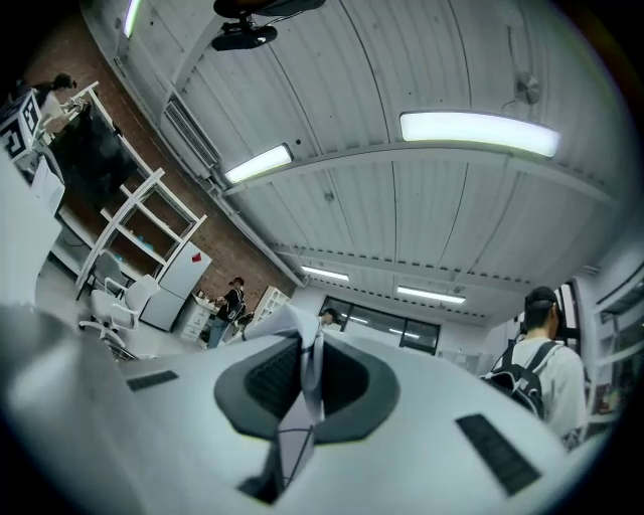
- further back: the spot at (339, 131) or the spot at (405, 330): The spot at (405, 330)
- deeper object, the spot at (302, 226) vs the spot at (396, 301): The spot at (396, 301)
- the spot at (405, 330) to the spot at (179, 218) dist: 18.6 ft
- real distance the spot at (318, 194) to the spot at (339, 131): 2.9 ft
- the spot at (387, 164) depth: 4.1 ft
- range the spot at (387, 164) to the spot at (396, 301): 11.9 ft
